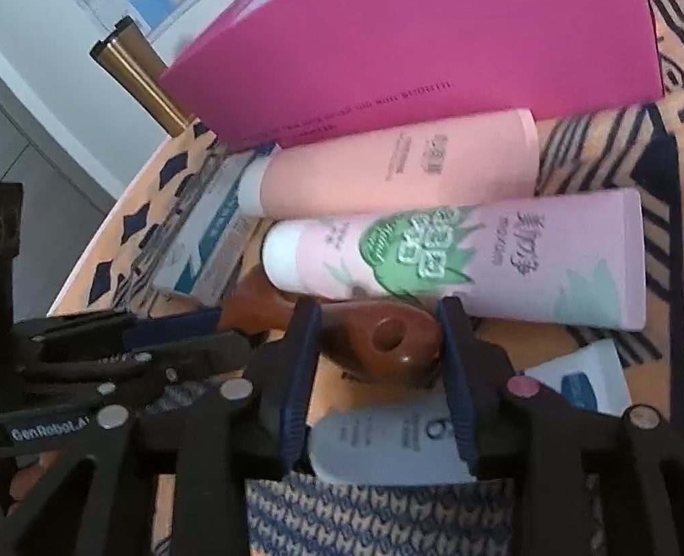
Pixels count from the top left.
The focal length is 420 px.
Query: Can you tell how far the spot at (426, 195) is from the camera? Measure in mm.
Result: approximately 165 millimetres
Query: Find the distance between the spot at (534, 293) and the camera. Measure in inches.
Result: approximately 4.4 inches
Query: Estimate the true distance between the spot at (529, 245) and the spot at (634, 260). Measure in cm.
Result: approximately 3.4 centimetres
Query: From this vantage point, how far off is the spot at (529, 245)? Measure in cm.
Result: approximately 11.9 centimetres
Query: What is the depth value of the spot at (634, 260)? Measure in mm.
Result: approximately 102 millimetres
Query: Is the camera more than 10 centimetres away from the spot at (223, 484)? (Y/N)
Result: N
